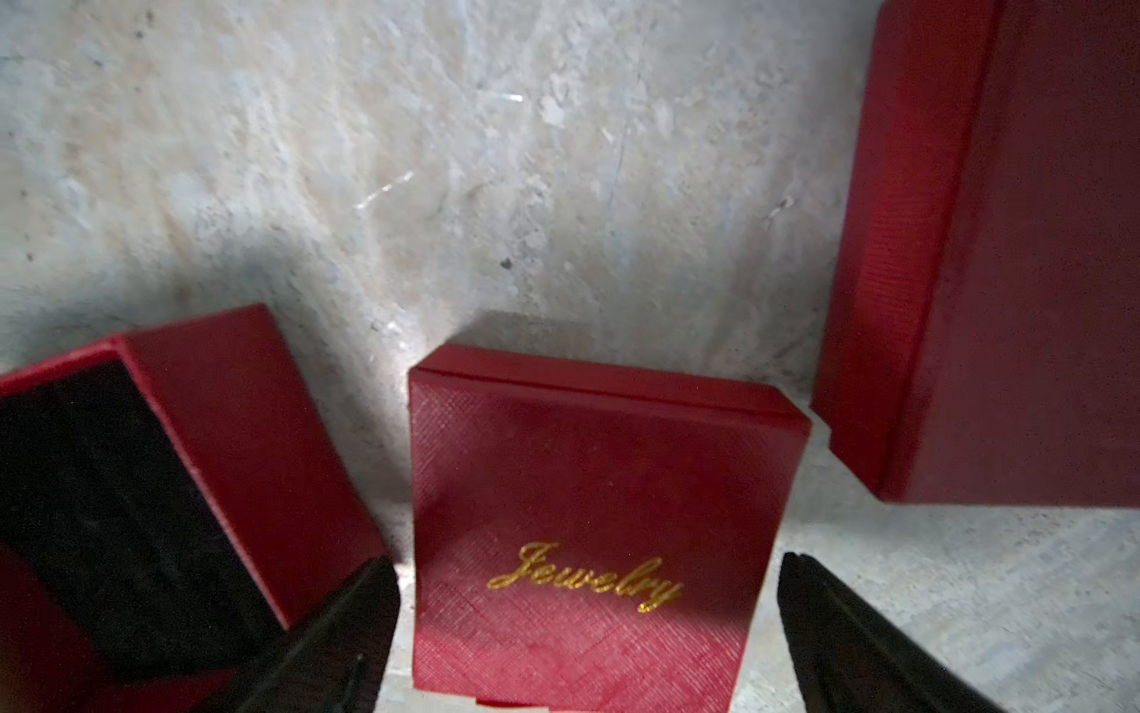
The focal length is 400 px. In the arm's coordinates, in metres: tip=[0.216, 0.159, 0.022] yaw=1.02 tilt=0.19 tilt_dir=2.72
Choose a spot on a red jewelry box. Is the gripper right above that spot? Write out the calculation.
Red jewelry box: pixel (599, 483)
Spot straight below the gripper: (583, 581)
Gap right in the picture ≈ 0.004 m
Gap up in the picture ≈ 0.026 m
Picture right, in the arm's axes = (cos(yaw), sin(yaw)) = (cos(1.02), sin(1.02)) = (0.523, 0.852)
Picture up, in the arm's axes = (-sin(yaw), cos(yaw)) = (-0.852, 0.523)
Move = gap right × picture right + gap up × picture up = 0.004 × (0.523, 0.852) + 0.026 × (-0.852, 0.523) = (-0.020, 0.017) m
Target = tip + move = (0.216, 0.159) + (-0.020, 0.017) = (0.196, 0.176) m
Distance to move = √((-0.020)² + 0.017²) = 0.026 m
Lined up (within 0.02 m)? 0.026 ≥ 0.02, so no
